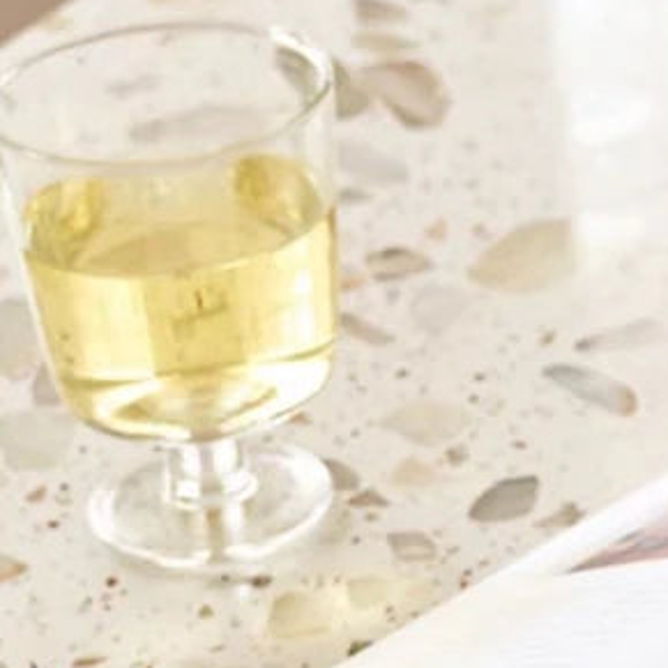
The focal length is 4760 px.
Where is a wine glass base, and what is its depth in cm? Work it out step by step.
Position in the image: (215, 524)
Opposite edges: (93, 530), (330, 494)
Apparent span = √((330 - 93)² + (530 - 494)²) = 240 px
True span ≈ 5.4 cm
Distance = focal length × true span / apparent span = 4760 × 5.4 / 240 = 107.1 cm
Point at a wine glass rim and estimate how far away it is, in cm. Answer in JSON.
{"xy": [183, 155], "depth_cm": 104.2}
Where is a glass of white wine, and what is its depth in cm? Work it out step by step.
Position in the image: (180, 270)
Opposite edges: (143, 26), (226, 565)
Apparent span = √((226 - 143)² + (565 - 26)²) = 545 px
True span ≈ 12.1 cm
Distance = focal length × true span / apparent span = 4760 × 12.1 / 545 = 105.7 cm
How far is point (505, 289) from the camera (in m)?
1.153
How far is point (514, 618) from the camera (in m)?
0.974
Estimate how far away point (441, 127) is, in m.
1.227
